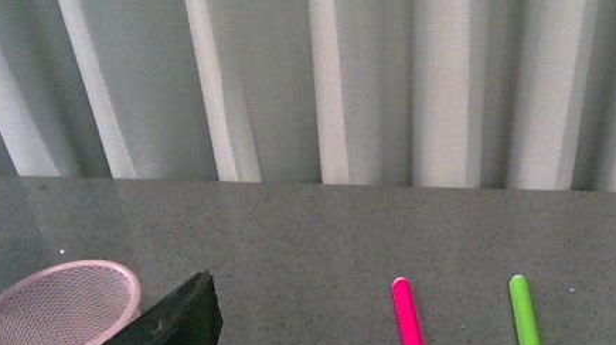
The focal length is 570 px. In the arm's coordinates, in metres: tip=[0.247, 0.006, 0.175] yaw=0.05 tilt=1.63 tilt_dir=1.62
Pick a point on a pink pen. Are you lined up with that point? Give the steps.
Pink pen: pixel (408, 320)
Spot straight below the gripper: below the image
Gap right in the image: about -0.004 m
Gap up in the image: about 0.267 m
Image right, in the arm's axes = (cos(yaw), sin(yaw)) = (cos(0.05), sin(0.05)) = (0.999, 0.050)
Image up, in the arm's axes = (-sin(yaw), cos(yaw)) = (-0.050, 0.999)
Move = gap right * image right + gap up * image up = -0.004 * (0.999, 0.050) + 0.267 * (-0.050, 0.999) = (-0.017, 0.267) m
Target = tip + move = (0.247, 0.006) + (-0.017, 0.267) = (0.230, 0.273) m
Distance to move = sqrt((-0.017)^2 + 0.267^2) = 0.268 m
Lined up (within 0.02 m)? 0.268 >= 0.02, so no
